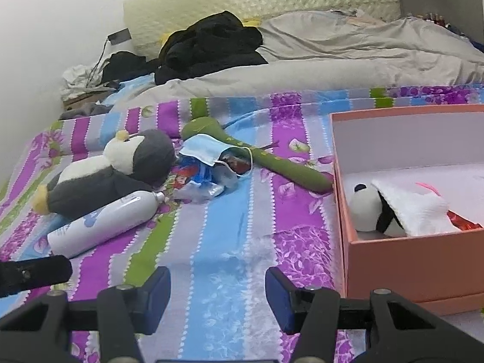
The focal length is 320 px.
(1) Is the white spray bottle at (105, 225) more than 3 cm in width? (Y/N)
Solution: Y.
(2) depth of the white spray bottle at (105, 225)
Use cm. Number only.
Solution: 53.6
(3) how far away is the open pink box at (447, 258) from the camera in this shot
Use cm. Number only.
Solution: 22.3
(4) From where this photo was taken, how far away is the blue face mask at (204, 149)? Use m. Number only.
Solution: 0.600
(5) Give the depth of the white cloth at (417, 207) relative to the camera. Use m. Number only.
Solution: 0.312
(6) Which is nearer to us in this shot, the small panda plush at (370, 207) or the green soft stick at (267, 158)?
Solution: small panda plush
